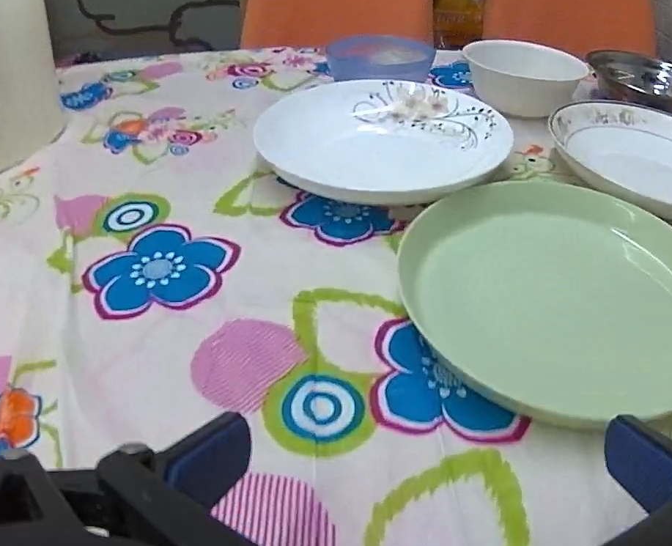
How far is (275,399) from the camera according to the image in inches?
9.17

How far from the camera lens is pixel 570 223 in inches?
12.78

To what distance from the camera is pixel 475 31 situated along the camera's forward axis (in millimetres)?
1288

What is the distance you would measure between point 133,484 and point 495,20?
1069 millimetres

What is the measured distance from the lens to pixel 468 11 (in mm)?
1262

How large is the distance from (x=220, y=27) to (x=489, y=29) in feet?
2.993

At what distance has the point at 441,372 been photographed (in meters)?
0.241

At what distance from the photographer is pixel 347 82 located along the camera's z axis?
43.7cm

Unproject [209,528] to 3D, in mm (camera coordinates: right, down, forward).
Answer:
(-20, 36, 72)

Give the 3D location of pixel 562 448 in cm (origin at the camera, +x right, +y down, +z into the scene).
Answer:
(9.2, 7.3, 20.4)

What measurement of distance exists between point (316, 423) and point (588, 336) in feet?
0.463

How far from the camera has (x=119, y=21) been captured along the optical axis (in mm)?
1518

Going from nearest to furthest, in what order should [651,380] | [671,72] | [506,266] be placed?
[651,380]
[506,266]
[671,72]

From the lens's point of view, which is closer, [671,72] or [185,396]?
[185,396]

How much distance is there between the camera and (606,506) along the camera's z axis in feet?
0.591

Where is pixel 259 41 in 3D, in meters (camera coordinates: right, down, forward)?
(-0.163, -0.450, 1.001)

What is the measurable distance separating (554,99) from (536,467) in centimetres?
34.1

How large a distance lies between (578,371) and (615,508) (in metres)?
0.073

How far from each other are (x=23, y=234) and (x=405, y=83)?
1.061 feet

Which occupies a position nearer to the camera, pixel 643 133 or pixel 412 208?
pixel 412 208

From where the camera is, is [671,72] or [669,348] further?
[671,72]

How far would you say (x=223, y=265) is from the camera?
0.305m

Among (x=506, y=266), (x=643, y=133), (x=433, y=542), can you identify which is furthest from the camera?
(x=643, y=133)
